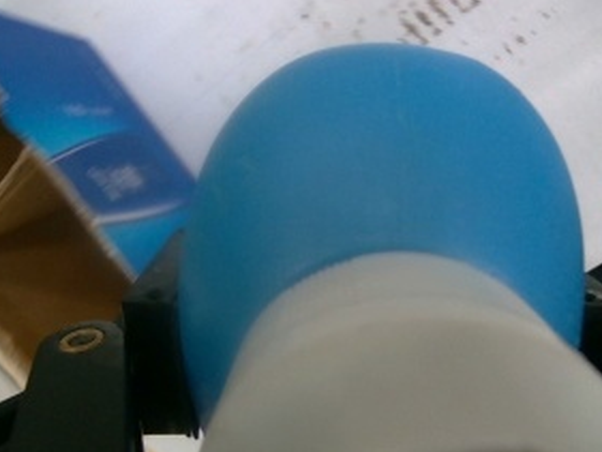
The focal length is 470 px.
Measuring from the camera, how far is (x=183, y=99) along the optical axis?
0.38 meters

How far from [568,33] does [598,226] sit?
0.15 metres

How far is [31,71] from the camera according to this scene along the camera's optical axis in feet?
0.88

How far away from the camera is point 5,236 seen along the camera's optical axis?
0.990ft

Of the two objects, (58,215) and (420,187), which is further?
(58,215)

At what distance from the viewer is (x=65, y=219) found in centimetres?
36.2

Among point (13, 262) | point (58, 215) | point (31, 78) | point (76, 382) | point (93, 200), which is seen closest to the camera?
point (76, 382)

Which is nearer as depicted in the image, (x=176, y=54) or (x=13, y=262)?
(x=13, y=262)

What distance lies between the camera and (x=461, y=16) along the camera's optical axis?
33.8 cm

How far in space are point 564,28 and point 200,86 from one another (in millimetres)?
273

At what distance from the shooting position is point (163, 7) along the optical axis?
0.36 meters

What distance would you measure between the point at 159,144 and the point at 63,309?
14.1 cm

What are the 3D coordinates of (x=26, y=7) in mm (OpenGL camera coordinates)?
(-220, 175, -375)

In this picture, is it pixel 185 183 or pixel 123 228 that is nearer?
pixel 123 228

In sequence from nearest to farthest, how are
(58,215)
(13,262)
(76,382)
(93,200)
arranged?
1. (76,382)
2. (93,200)
3. (13,262)
4. (58,215)

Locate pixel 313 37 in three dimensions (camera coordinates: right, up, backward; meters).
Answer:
(0.010, 0.142, -0.354)

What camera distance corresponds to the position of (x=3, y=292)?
0.28 meters

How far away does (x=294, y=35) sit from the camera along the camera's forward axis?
0.35 m

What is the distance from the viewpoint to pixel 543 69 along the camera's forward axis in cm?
34.0

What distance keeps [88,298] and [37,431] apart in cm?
29.8

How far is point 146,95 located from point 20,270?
167mm

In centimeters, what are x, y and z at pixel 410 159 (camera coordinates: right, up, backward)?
(1.9, 1.1, -7.9)

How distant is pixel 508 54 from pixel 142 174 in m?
0.27
